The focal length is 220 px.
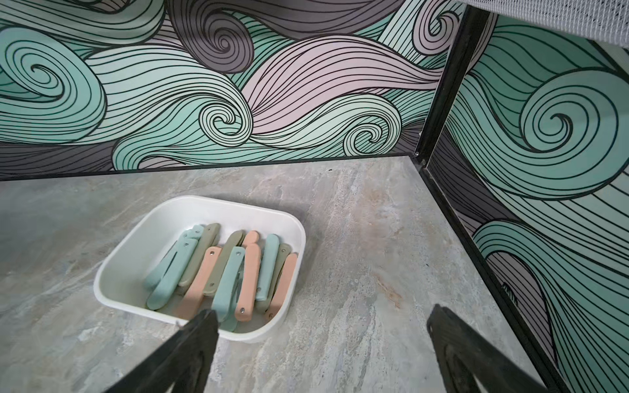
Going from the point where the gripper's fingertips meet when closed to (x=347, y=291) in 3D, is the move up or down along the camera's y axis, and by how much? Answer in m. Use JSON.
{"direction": "down", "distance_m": 0.081}

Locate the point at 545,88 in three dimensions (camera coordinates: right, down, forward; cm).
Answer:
(32.0, -13.9, 31.1)

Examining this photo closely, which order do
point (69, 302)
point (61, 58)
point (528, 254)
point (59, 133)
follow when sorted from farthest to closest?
point (59, 133) → point (61, 58) → point (528, 254) → point (69, 302)

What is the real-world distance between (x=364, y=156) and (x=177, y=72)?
437 mm

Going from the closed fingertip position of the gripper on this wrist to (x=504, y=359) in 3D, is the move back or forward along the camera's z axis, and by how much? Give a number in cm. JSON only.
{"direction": "back", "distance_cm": 2.9}

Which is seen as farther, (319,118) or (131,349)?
(319,118)

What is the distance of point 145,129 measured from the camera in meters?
0.473

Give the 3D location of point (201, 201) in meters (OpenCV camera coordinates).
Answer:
(-0.192, 0.010, 0.360)

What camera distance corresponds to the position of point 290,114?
19.46 inches

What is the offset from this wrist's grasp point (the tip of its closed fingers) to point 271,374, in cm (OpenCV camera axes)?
(-5.6, 14.6, 16.3)

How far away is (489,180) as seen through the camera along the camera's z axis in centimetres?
41.3

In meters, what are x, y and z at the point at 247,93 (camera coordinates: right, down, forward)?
(-0.147, -0.195, 0.457)

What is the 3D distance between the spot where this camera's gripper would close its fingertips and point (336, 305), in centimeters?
23.5

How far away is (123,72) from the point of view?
407 mm

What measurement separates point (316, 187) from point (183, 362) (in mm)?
392

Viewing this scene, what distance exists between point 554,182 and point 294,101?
0.453 metres

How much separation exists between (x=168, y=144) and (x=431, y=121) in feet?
2.026

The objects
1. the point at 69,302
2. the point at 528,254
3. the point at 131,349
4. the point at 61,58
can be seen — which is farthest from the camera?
the point at 61,58

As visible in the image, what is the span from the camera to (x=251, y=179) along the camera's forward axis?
472 mm

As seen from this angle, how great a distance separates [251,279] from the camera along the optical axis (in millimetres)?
317

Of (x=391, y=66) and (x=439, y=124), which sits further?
(x=439, y=124)

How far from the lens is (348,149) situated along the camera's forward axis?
565 millimetres

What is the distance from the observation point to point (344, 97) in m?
0.487

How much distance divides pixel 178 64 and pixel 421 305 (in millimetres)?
561

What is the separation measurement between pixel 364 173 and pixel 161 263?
1.320 ft

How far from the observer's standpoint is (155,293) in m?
0.304
